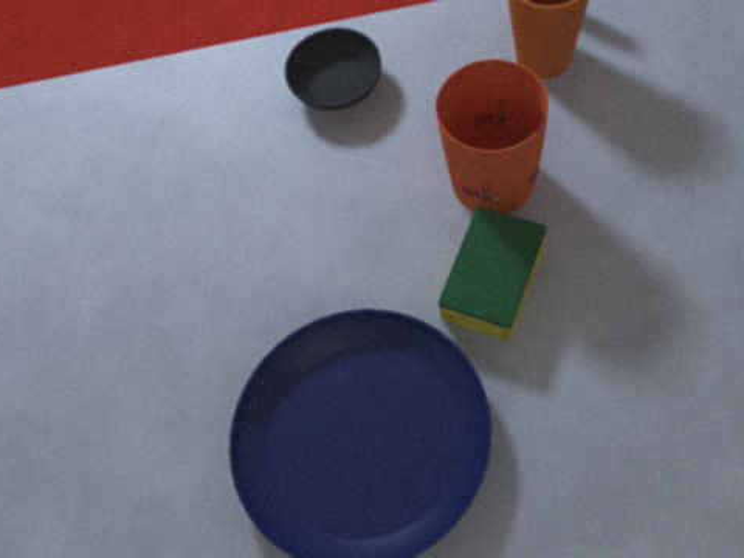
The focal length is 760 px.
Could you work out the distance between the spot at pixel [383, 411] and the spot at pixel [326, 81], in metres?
0.329
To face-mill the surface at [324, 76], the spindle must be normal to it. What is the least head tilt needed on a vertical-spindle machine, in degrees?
0
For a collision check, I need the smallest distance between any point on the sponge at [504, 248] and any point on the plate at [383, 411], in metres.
0.015
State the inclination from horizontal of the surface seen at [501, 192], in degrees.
86
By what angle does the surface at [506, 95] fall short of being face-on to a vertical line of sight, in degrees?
87
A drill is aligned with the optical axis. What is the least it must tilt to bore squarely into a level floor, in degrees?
26
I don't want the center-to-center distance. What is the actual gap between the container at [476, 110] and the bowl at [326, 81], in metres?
0.099
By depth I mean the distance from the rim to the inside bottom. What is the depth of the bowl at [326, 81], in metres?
0.023
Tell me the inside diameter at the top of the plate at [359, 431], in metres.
0.193
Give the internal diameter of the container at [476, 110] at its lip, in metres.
0.084
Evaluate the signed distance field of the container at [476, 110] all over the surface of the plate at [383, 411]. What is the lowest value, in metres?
0.115
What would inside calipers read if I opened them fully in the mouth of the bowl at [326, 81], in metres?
0.086
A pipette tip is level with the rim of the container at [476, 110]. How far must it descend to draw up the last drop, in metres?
0.101
